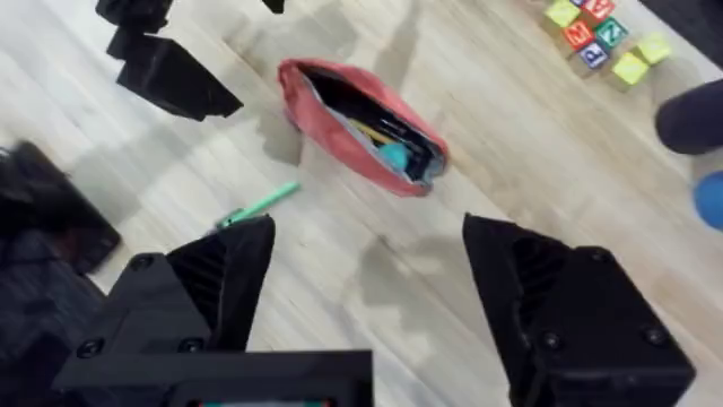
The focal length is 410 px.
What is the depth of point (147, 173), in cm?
56.4
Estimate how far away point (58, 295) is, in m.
1.50
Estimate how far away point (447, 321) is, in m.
0.52
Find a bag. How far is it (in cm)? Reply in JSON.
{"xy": [340, 95], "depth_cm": 50.6}
